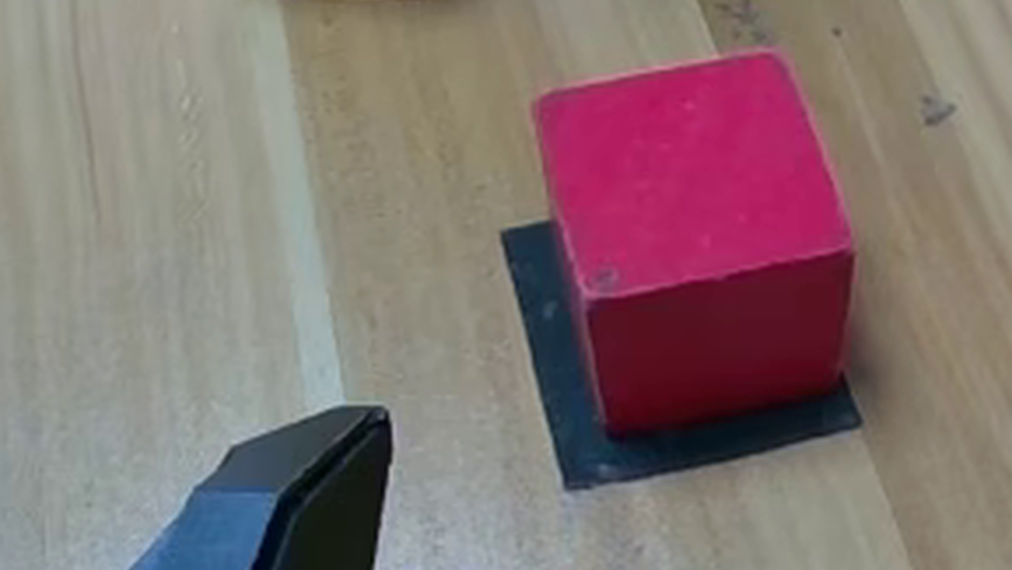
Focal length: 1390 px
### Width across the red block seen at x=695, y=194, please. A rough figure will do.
around 0.04 m

